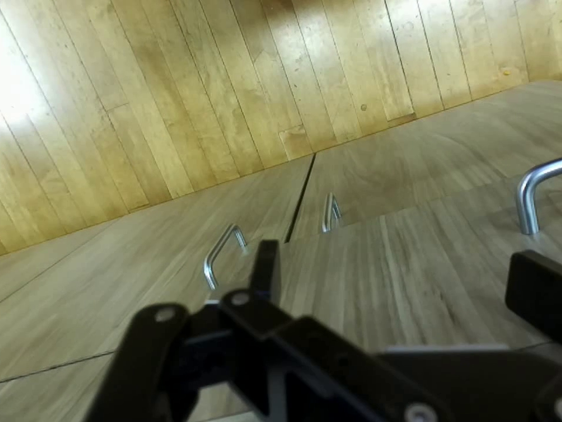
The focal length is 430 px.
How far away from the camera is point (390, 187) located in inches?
19.01

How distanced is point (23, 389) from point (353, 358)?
1.139 ft

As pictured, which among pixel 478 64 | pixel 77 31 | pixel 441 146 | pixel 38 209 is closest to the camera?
pixel 441 146

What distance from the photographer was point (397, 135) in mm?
732

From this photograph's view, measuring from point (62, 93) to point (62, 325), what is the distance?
0.695 m

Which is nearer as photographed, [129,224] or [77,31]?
[129,224]

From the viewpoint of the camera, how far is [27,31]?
938 millimetres

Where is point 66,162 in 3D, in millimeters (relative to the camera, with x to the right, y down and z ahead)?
(-491, -113, 1024)

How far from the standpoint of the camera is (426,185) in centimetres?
44.8

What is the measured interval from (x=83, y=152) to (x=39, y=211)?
19.7 cm

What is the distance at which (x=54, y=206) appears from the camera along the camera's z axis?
106.4cm

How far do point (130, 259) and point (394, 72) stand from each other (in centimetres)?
61.1

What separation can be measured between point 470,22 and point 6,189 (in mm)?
1096

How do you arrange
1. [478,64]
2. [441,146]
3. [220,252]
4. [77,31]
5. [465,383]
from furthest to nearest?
1. [77,31]
2. [478,64]
3. [441,146]
4. [220,252]
5. [465,383]

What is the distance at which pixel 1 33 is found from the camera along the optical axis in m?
0.948

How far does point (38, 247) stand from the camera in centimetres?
96.0

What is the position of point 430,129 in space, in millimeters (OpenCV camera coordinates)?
(244, -132, 679)

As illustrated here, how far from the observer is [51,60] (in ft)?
3.119

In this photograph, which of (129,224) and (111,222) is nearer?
(129,224)

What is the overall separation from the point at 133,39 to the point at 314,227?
0.681m

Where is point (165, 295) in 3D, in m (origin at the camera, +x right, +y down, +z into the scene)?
(-0.109, 0.080, 0.418)

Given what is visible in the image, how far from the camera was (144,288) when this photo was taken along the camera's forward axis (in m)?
0.459

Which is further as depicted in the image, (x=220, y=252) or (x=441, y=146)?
(x=441, y=146)
